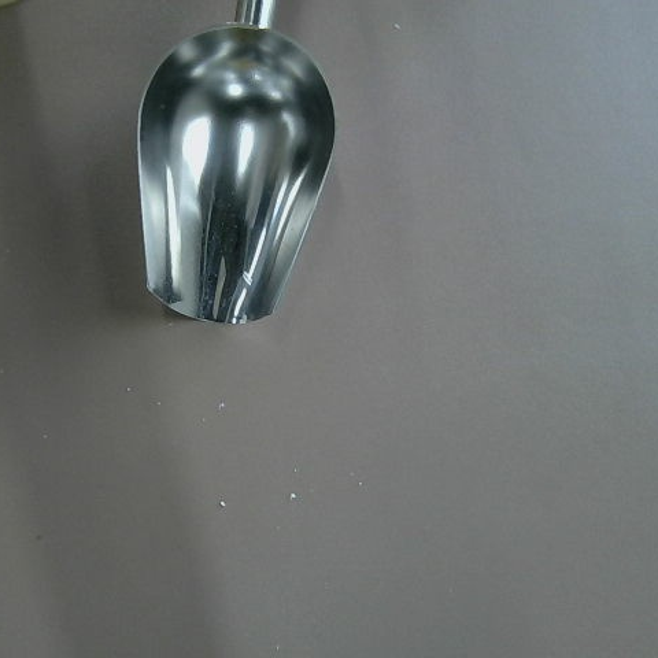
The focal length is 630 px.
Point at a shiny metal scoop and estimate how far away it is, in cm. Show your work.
Location: (237, 108)
Opposite edges: (139, 161), (328, 161)
Span in pixels = 328 − 139 = 189 px
Actual span ≈ 9.5 cm
Depth = focal length × actual span / span in pixels = 630 × 9.5 / 189 = 31.7 cm
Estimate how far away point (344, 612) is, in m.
0.358
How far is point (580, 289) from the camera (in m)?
0.348
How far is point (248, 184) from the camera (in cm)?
32.9
